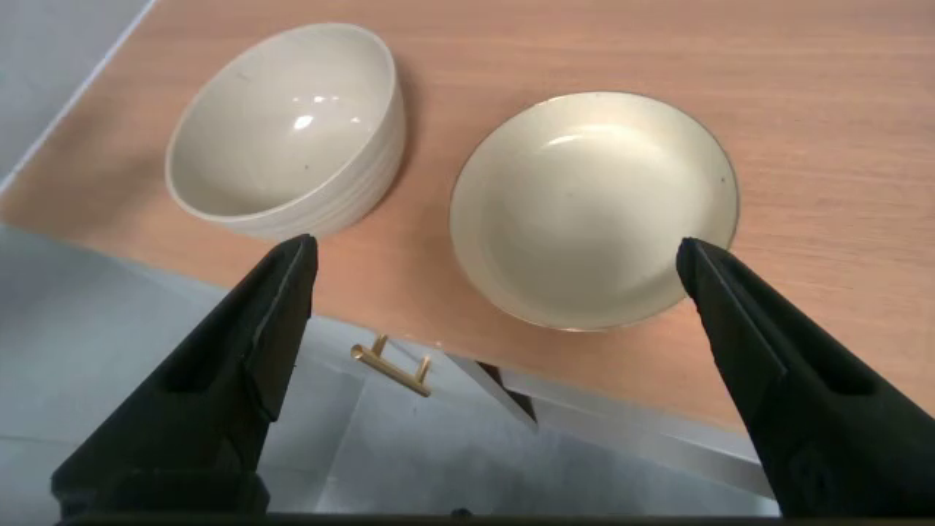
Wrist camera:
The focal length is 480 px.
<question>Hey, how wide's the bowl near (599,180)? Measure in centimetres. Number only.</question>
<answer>16.8</answer>
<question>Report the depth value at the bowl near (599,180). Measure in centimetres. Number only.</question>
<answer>30.4</answer>
